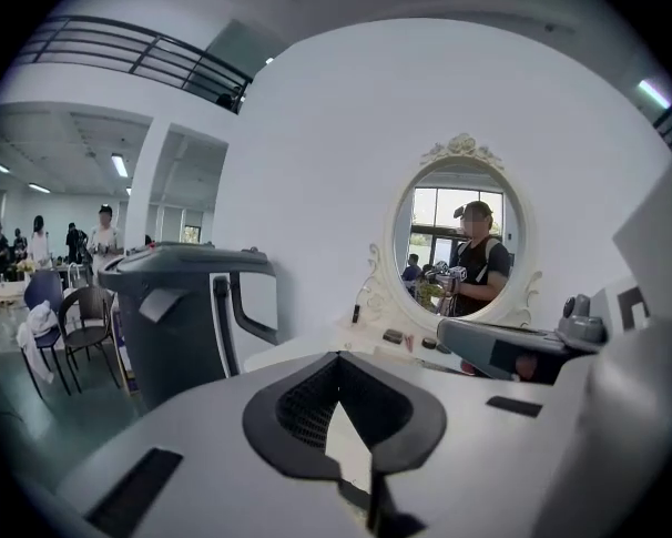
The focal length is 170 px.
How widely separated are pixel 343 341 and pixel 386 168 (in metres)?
0.69

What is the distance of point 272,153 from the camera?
103.6 cm

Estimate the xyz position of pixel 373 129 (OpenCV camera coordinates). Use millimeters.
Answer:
(166, -636, 627)

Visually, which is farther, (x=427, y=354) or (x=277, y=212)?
(x=277, y=212)

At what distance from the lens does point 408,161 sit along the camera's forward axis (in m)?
0.55

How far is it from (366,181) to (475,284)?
57.1cm

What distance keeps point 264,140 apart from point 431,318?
5.366 feet

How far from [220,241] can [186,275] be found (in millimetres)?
1361

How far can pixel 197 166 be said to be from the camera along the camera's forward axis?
86.88 inches

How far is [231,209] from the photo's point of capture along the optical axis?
1377 mm

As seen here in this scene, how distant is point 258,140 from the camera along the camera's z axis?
3.833 ft

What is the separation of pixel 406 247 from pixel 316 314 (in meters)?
0.51

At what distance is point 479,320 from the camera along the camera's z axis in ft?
1.43

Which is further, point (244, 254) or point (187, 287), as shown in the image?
point (244, 254)

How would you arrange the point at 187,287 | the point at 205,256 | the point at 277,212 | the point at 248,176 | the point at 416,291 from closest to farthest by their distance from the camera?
the point at 187,287 → the point at 205,256 → the point at 416,291 → the point at 277,212 → the point at 248,176

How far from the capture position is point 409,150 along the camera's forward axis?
0.55 m

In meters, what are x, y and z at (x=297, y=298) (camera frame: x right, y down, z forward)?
(-0.203, 0.158, 0.867)

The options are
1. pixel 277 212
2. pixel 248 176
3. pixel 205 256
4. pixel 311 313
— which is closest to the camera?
pixel 205 256

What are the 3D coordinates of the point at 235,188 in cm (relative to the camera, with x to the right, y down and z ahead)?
(-93.0, -75.6, 134.6)

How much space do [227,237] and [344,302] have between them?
1312mm

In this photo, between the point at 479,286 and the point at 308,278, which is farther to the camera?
the point at 308,278

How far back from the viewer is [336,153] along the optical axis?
73.5 centimetres

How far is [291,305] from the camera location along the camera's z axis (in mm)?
897
